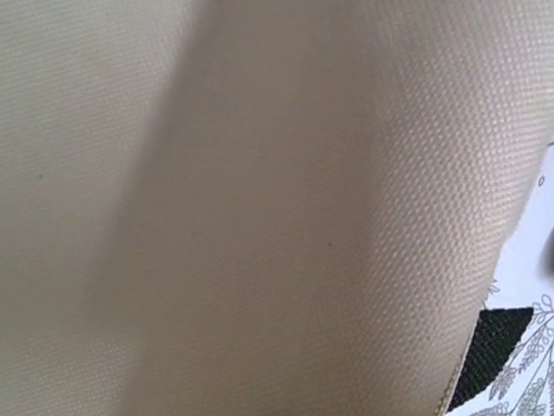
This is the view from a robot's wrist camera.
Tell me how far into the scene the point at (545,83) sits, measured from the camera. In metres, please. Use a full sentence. The point at (545,83) appears at a camera distance of 0.079 m.
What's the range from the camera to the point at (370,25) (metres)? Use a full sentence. The distance between the lens and the point at (370,25) is 0.090 m.
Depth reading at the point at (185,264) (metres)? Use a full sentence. In this image, the depth of the point at (185,264) is roughly 0.126 m.
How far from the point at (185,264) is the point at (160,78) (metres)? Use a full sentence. The distance separating the point at (160,78) and the point at (185,264) is roughly 0.044 m.
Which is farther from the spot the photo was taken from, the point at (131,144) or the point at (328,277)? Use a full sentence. In terms of distance to the camera, between the point at (131,144) and the point at (328,277) the larger belongs to the point at (131,144).
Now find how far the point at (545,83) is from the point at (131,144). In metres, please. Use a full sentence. The point at (131,144) and the point at (545,83) are 0.089 m apart.
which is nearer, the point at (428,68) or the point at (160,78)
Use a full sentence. From the camera's viewpoint, the closer of the point at (428,68) and the point at (160,78) is the point at (428,68).
